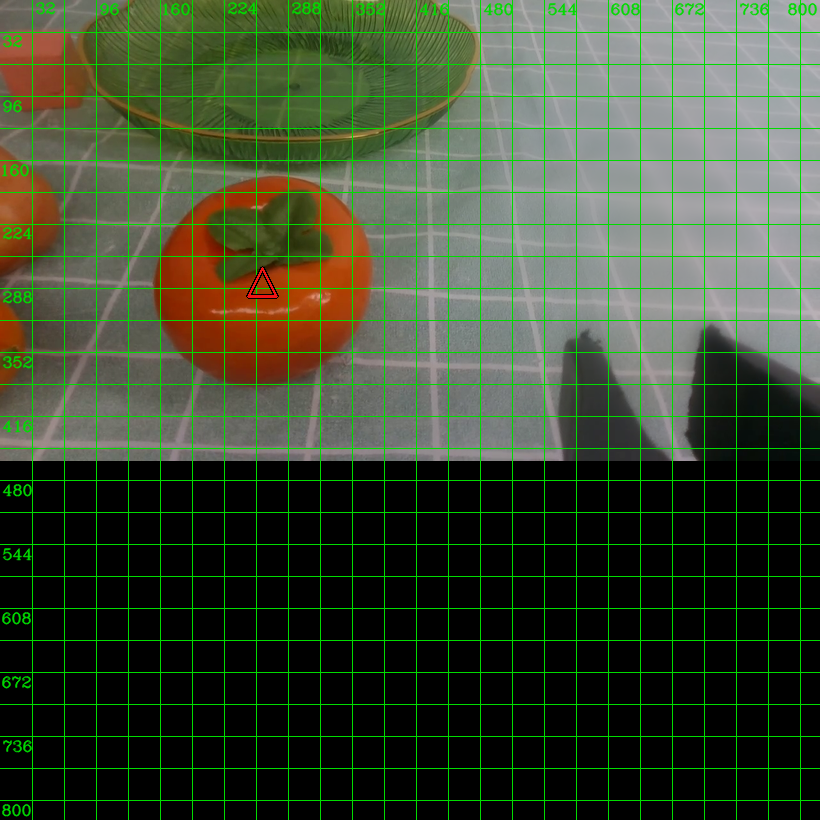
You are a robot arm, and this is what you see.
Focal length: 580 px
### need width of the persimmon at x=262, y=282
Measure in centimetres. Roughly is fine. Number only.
8

